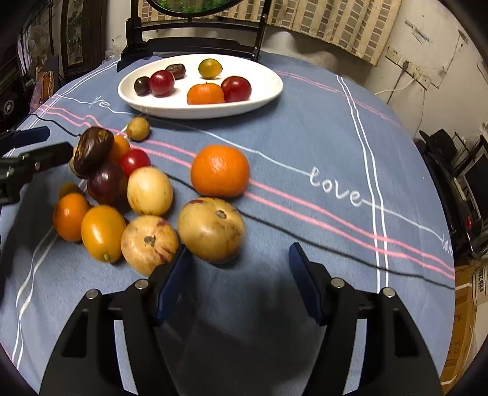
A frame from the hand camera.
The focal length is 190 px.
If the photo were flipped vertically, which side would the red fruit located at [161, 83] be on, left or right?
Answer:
left
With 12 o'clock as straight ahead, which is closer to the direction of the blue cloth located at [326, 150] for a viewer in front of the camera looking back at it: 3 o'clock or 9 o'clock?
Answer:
9 o'clock
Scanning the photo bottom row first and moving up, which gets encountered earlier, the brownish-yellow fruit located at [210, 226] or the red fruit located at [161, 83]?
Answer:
the brownish-yellow fruit
